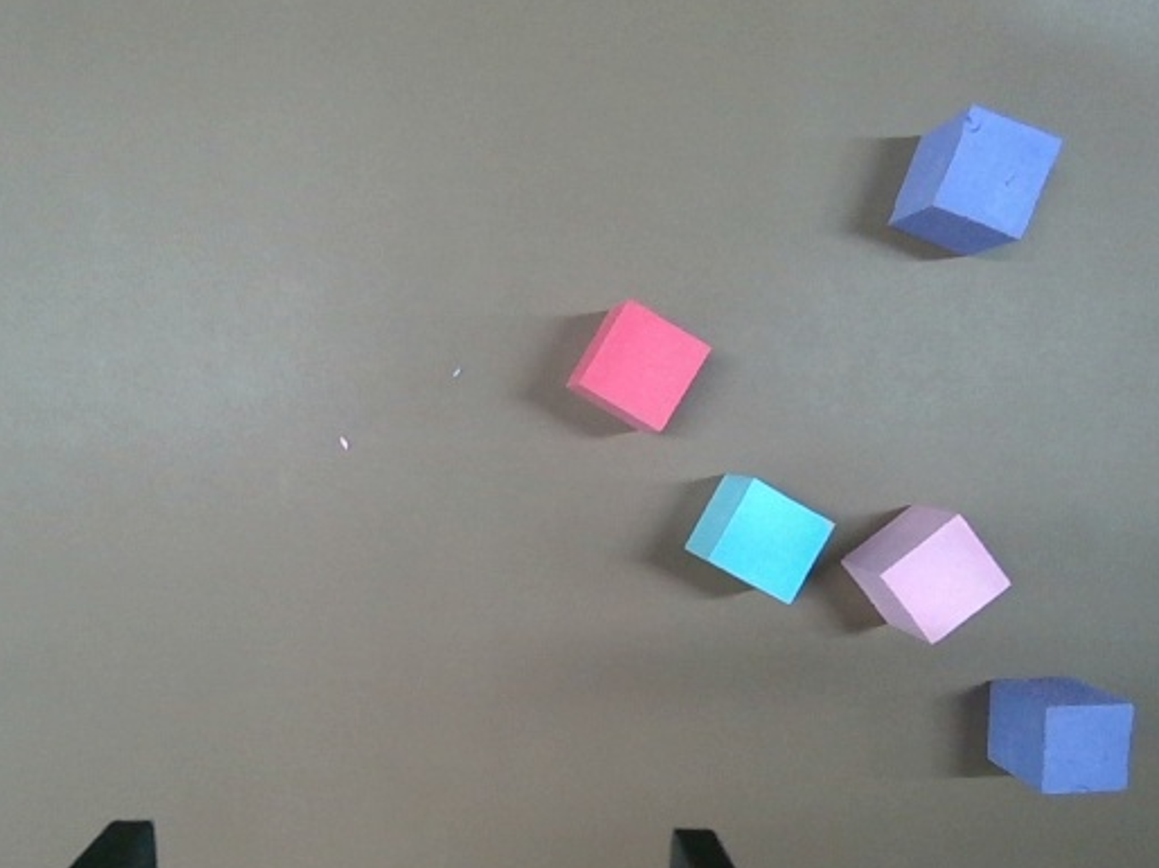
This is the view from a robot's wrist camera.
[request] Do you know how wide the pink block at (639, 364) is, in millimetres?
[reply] 63 mm
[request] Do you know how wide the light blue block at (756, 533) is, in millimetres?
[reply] 75 mm
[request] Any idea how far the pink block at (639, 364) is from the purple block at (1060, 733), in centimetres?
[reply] 36.3 cm
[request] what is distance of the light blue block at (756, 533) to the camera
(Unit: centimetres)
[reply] 54.7 cm
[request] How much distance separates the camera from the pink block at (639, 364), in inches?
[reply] 20.9 in
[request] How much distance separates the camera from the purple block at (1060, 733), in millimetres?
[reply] 558 mm
